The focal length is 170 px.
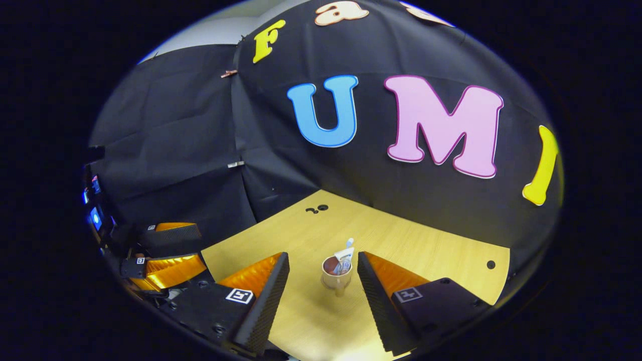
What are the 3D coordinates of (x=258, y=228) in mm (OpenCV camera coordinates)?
(-283, 223, 670)

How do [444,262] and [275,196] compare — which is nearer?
[444,262]

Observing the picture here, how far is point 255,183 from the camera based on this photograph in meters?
0.995

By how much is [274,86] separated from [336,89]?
1.046 feet

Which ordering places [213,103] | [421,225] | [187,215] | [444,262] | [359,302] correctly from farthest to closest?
[187,215]
[213,103]
[421,225]
[444,262]
[359,302]

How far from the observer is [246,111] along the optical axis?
0.766 m

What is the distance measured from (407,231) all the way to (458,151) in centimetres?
38.3

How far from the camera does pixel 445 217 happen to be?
1.524 feet

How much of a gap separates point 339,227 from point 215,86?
1.079 meters

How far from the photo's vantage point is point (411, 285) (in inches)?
2.92

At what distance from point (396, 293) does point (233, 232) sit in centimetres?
129.5

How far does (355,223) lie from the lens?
632 millimetres

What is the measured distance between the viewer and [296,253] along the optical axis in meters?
0.524

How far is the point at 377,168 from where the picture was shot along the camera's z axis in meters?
0.551

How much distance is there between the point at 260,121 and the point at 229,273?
854 mm

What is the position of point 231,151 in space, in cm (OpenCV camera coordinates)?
(-57.0, -24.0, 89.9)

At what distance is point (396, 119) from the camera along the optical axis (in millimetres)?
396

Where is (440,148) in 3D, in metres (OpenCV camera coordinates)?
(0.336, -0.116, 0.355)

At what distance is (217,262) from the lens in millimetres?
540

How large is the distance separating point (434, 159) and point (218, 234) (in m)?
1.383

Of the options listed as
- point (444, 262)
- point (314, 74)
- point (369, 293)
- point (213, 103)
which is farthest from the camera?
point (213, 103)

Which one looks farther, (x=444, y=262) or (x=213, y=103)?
(x=213, y=103)

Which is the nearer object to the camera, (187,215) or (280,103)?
(280,103)
